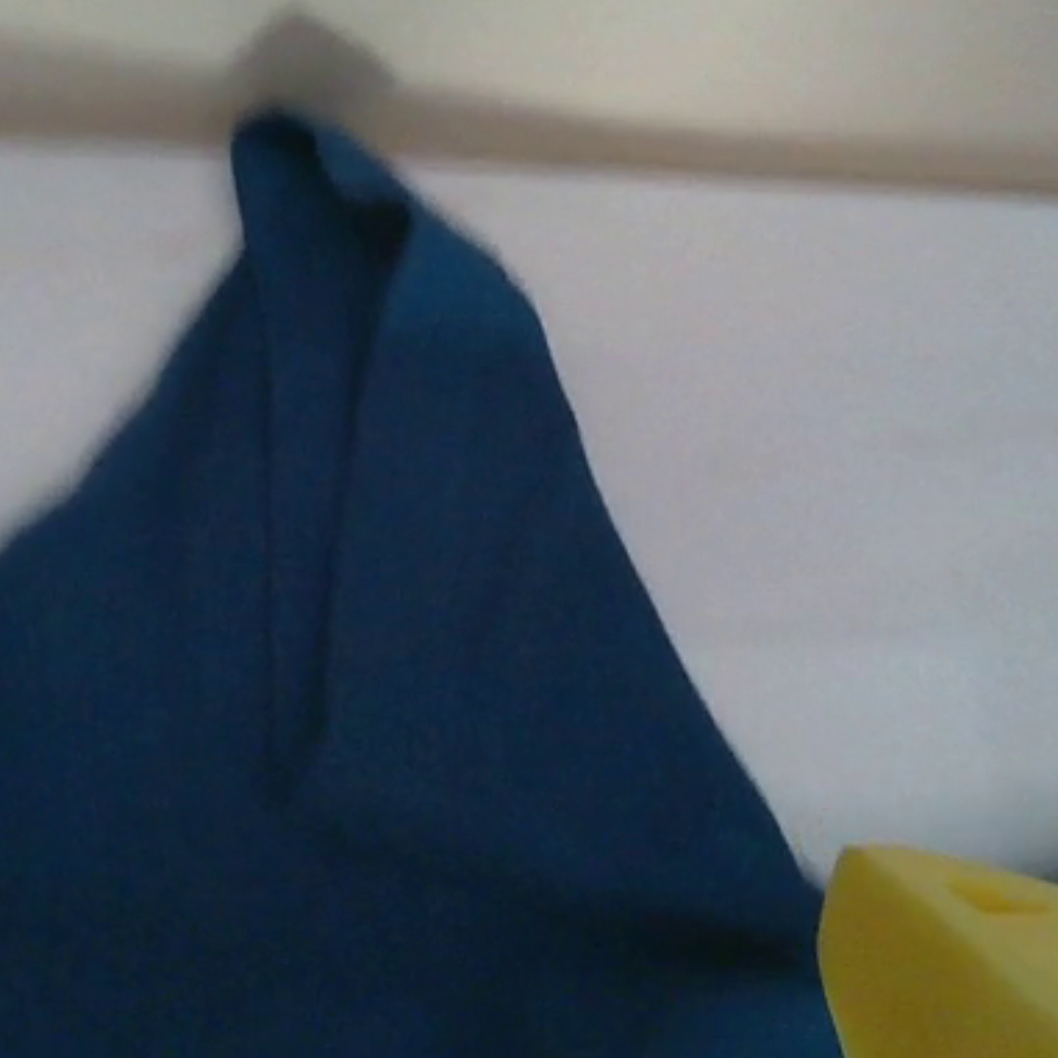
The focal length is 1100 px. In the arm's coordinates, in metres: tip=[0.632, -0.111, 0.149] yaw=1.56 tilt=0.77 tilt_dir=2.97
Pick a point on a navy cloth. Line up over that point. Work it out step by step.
Navy cloth: pixel (365, 831)
Spot straight below the gripper: (303, 876)
Offset right in the image ~ 0.012 m
Offset up in the image ~ 0.008 m
Image right, in the arm's axes = (cos(yaw), sin(yaw)) = (cos(1.56), sin(1.56)) = (0.011, 1.000)
Image up, in the arm's axes = (-sin(yaw), cos(yaw)) = (-1.000, 0.011)
Move = offset right * image right + offset up * image up = 0.012 * (0.011, 1.000) + 0.008 * (-1.000, 0.011) = (-0.008, 0.012) m
Target = tip + move = (0.632, -0.111) + (-0.008, 0.012) = (0.624, -0.099) m
Length of the move = sqrt((-0.008)**2 + 0.012**2) = 0.014 m
Lined up already (within 0.02 m)? 0.014 < 0.02, so yes
